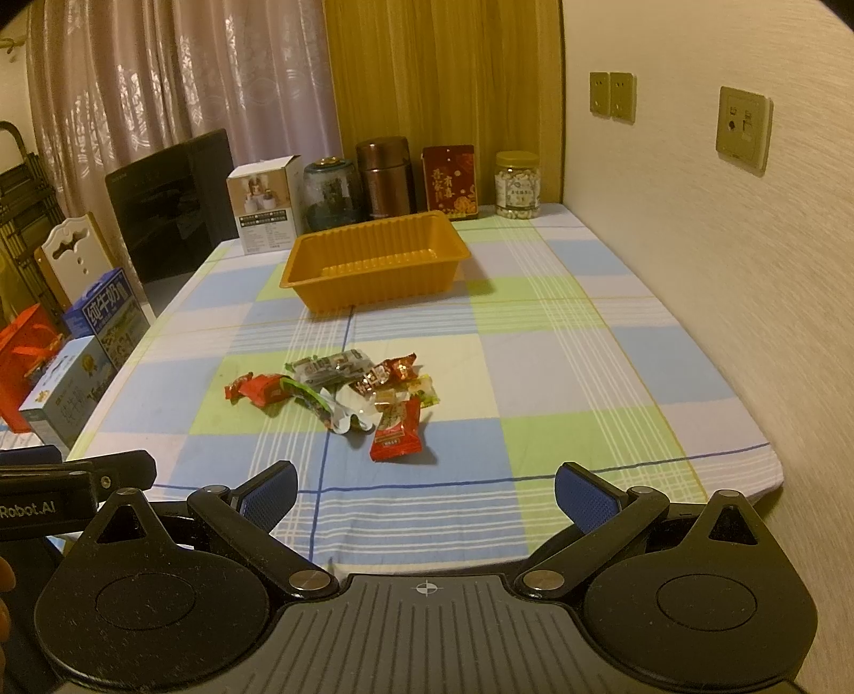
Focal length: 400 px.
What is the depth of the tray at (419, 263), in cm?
59.0
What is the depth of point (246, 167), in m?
0.721
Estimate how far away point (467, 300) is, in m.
0.576
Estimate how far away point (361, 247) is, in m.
0.702
